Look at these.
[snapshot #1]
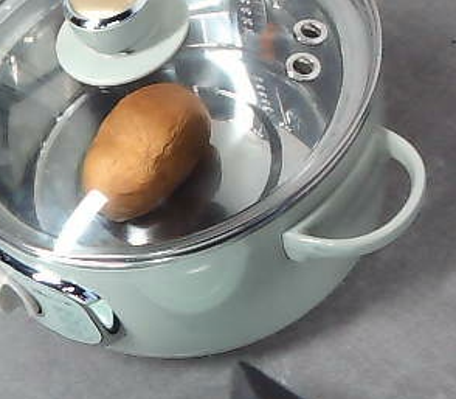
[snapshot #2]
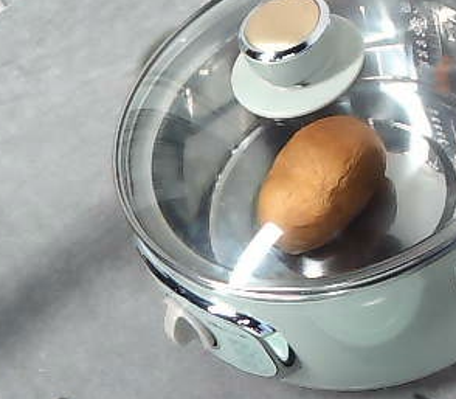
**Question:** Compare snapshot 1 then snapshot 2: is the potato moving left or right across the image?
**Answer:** right

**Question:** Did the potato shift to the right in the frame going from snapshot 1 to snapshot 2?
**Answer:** yes

